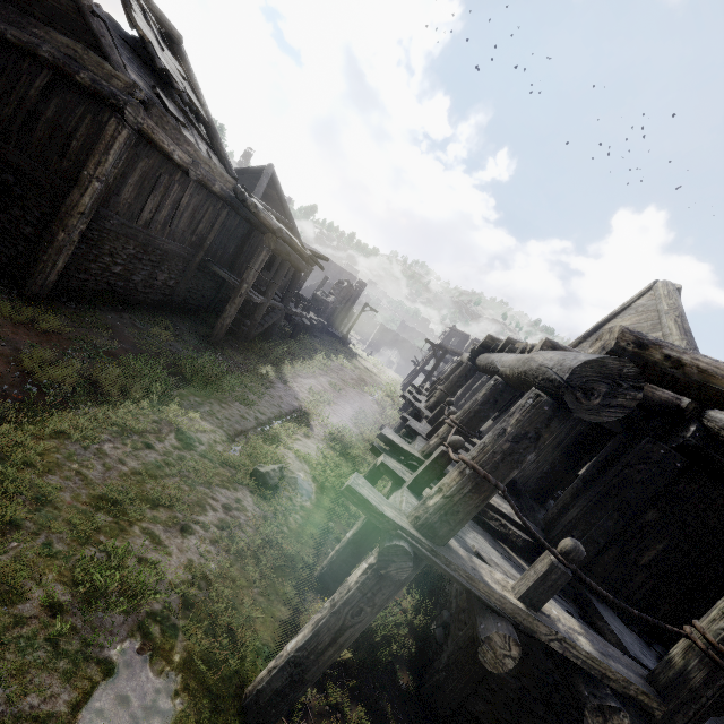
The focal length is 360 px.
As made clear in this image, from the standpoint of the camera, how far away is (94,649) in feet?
11.0

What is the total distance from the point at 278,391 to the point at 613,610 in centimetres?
1028

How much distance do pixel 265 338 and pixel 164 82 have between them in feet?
33.7

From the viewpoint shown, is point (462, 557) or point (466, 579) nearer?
point (466, 579)

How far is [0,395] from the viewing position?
18.3ft

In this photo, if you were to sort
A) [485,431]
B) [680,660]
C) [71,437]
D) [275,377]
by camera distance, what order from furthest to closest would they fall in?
1. [275,377]
2. [485,431]
3. [71,437]
4. [680,660]

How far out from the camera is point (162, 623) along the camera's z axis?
3.89 metres

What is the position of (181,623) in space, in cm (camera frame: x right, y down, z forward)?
(-200, 291, 402)

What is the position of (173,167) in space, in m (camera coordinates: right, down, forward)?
(-5.40, -5.56, 10.38)

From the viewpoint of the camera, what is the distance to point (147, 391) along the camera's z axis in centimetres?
804

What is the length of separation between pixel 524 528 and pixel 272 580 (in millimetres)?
3826

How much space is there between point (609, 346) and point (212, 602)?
17.3ft

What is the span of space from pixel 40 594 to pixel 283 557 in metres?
3.04

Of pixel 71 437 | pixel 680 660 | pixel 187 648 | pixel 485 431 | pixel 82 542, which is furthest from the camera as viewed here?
pixel 485 431

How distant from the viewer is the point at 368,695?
194 inches

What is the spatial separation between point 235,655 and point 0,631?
7.26 feet

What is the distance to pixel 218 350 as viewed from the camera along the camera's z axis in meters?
13.3

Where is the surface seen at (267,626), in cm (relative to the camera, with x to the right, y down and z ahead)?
(-123, 344, 472)

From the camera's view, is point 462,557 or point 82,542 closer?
point 462,557

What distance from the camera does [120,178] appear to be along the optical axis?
9.11 meters

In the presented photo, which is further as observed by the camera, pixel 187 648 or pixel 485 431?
pixel 485 431

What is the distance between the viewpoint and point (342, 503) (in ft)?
29.5

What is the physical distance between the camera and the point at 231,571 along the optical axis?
5.01 m
